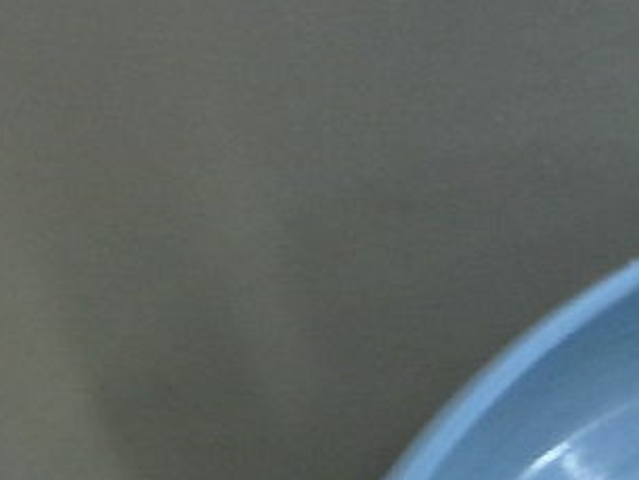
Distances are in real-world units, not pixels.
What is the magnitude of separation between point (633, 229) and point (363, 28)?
6.0 centimetres

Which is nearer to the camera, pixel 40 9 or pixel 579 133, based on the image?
pixel 40 9

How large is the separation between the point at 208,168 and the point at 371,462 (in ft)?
0.190

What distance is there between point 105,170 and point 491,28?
68mm

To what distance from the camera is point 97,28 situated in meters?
0.151

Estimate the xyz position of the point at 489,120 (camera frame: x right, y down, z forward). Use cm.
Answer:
(2.8, -2.0, 17.2)

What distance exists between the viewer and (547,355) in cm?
17.2

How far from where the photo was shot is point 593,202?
0.178m

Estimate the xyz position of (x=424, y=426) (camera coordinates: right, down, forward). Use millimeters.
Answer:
(18, 33, 172)

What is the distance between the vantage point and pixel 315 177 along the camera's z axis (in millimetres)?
163

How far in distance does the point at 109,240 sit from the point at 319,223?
0.035 meters

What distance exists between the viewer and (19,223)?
0.149 meters

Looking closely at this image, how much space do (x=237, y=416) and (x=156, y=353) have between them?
0.058ft

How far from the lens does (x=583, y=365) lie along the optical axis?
0.560 feet

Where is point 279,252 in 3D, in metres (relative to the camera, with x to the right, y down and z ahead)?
(-0.007, 0.002, 0.162)

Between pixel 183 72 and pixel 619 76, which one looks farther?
pixel 619 76

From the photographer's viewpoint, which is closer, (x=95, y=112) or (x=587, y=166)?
(x=95, y=112)

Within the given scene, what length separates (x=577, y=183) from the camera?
0.177 metres

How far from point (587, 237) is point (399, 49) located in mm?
47

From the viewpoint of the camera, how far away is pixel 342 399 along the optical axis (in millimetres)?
167

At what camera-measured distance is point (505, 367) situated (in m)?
0.173
